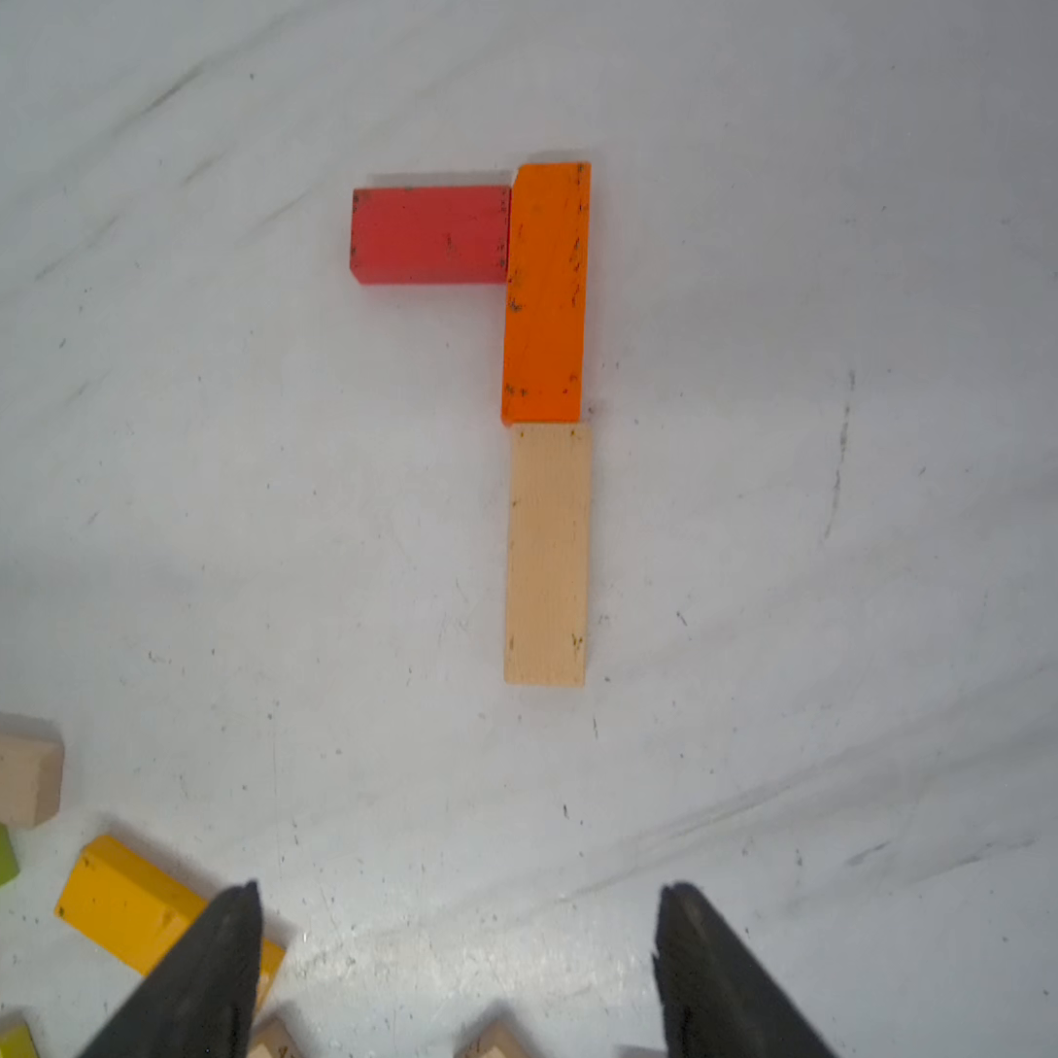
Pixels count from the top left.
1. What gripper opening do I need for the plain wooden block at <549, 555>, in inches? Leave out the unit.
1.2
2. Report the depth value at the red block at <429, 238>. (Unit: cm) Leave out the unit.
24.7
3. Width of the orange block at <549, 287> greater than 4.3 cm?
no
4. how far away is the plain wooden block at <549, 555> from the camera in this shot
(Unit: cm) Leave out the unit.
23.7
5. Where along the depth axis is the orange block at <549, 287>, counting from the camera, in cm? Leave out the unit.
24.0
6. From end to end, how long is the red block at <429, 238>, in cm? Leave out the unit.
6.0
